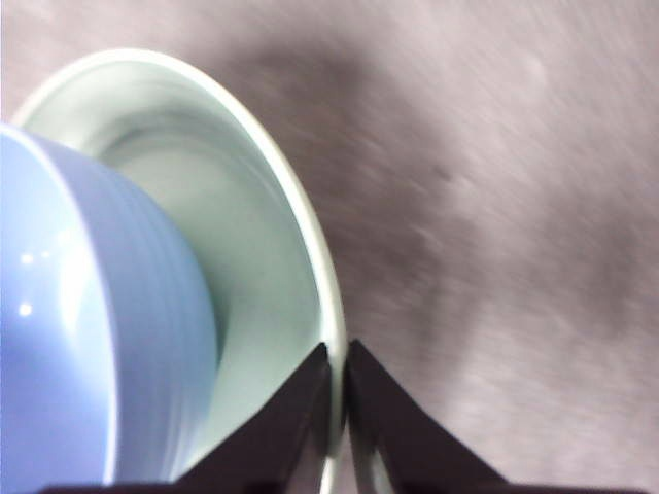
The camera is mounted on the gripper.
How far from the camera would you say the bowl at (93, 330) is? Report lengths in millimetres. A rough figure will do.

175 mm

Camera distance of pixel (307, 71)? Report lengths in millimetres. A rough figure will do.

198 mm

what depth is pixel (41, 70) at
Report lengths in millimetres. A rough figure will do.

293 mm

